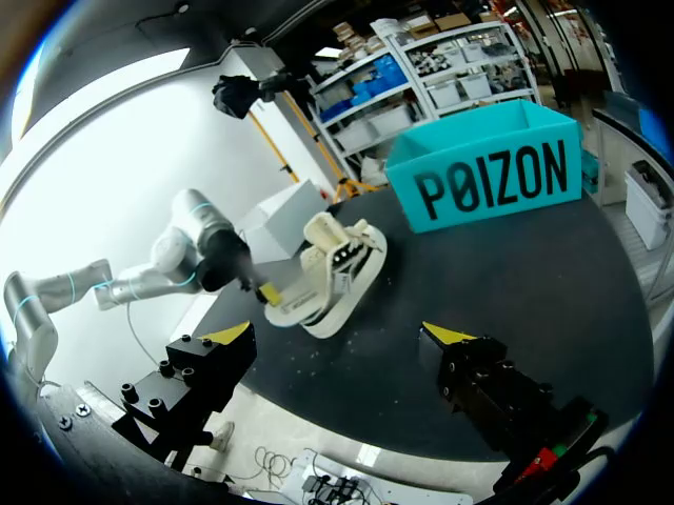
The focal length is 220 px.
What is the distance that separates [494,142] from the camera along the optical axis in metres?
0.26

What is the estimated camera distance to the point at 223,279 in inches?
14.73

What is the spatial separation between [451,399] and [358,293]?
32.3cm

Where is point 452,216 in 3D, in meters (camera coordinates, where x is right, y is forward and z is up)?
(0.219, 0.385, 0.064)

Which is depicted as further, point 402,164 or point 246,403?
point 246,403

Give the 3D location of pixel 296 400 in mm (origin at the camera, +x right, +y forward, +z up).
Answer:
(-66, 289, -238)

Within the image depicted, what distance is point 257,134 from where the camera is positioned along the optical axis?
6.562ft

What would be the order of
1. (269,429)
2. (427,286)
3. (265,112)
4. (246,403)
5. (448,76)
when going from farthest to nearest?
(265,112) → (448,76) → (246,403) → (269,429) → (427,286)

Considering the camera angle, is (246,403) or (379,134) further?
(379,134)

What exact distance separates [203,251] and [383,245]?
0.36m

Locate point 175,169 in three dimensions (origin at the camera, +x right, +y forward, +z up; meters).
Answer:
(-1.330, 1.377, 0.653)

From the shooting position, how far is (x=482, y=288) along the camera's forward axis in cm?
26.7

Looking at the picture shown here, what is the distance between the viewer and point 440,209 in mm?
387

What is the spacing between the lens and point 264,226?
62.6 centimetres

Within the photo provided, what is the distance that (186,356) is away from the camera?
0.07 meters

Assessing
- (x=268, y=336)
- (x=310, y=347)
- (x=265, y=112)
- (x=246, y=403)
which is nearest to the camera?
(x=310, y=347)

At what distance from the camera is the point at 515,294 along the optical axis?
0.23 meters

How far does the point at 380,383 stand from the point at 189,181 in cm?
192.3

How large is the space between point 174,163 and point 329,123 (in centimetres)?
166.8

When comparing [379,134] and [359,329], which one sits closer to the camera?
[359,329]

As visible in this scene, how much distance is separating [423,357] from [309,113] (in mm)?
2581

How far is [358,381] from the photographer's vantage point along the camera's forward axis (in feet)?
0.89

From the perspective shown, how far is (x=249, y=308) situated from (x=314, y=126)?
2.33m
